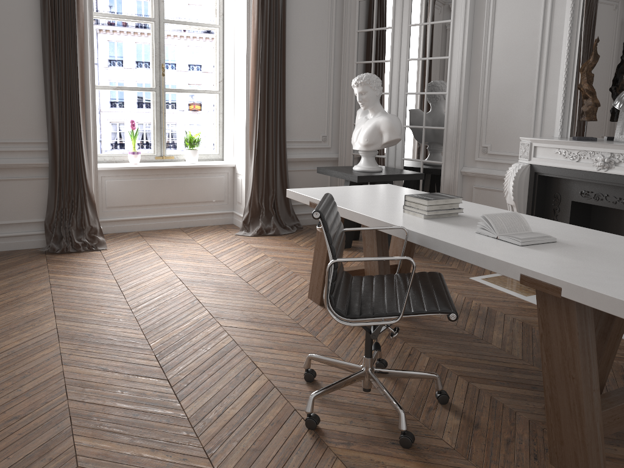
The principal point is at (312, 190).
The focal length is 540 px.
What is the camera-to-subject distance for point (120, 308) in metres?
3.52

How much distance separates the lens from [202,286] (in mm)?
3978

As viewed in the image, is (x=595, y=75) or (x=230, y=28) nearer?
(x=595, y=75)

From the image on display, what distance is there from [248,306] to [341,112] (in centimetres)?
309

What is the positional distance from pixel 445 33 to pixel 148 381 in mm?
4024

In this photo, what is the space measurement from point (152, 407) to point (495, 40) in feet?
13.4

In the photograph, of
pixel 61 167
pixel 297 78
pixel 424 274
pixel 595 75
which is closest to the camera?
pixel 424 274

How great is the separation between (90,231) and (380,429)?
142 inches

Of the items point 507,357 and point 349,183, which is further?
point 349,183

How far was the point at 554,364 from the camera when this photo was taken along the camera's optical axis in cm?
202

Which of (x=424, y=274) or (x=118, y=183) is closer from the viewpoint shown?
(x=424, y=274)

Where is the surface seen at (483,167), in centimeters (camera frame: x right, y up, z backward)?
(159, 21, -498)

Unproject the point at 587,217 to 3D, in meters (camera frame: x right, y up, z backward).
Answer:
(2.12, -0.21, -4.16)

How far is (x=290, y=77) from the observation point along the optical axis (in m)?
5.88

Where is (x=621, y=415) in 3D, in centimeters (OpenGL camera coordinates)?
(119, -87, -208)

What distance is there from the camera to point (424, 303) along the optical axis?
2191 millimetres

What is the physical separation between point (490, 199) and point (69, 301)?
359cm

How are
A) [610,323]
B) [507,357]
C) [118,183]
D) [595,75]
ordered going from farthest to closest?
[118,183], [595,75], [507,357], [610,323]

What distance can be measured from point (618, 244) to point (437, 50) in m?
3.17

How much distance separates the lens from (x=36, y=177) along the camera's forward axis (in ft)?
15.9

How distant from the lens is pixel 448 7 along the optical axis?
5.04 meters

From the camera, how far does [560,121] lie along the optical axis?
4.34 metres

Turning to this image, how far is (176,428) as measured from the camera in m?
2.22
